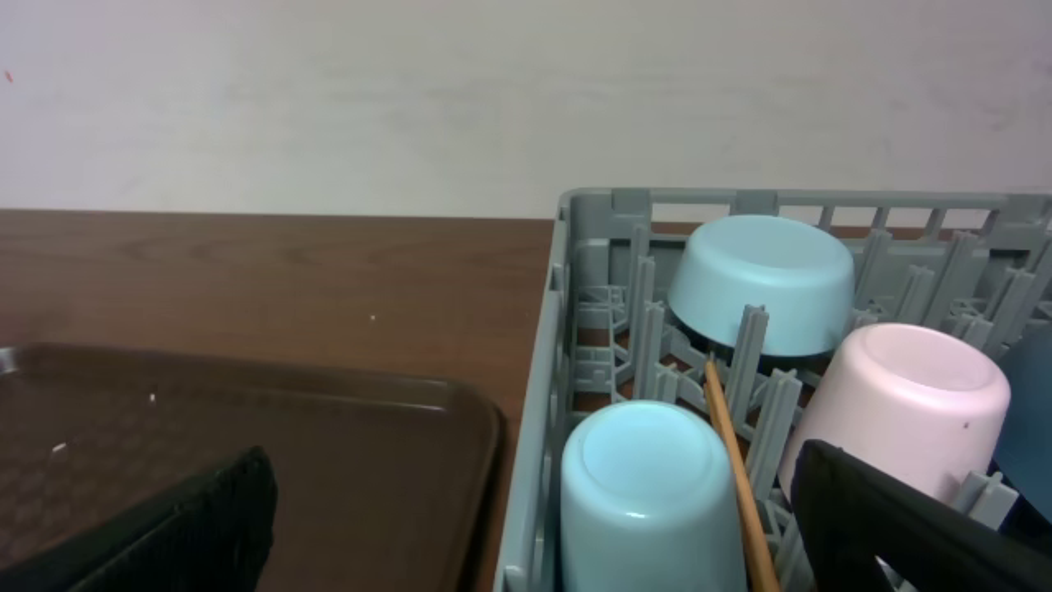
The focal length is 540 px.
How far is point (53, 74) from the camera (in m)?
0.60
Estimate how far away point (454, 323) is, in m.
0.44
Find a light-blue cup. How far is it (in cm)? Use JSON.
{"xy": [648, 517], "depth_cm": 15.8}
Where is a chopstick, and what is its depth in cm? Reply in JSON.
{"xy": [758, 566], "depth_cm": 22.7}
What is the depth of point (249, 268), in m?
0.53
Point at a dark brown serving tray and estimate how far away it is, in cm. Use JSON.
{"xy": [119, 418], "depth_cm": 34.7}
